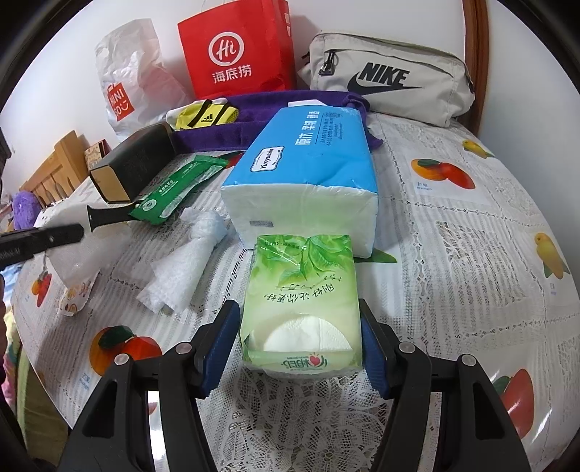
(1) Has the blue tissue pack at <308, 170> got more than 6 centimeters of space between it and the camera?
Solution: yep
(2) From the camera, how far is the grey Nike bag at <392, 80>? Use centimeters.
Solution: It's roughly 29.3 centimeters from the lens.
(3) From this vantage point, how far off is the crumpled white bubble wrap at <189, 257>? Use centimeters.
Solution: Roughly 13.8 centimeters.
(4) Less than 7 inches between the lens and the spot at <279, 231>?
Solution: yep
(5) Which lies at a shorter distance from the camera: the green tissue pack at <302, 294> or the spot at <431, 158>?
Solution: The green tissue pack at <302, 294> is nearer the lens.
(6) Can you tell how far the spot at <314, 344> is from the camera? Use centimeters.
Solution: About 8.7 centimeters from the camera.
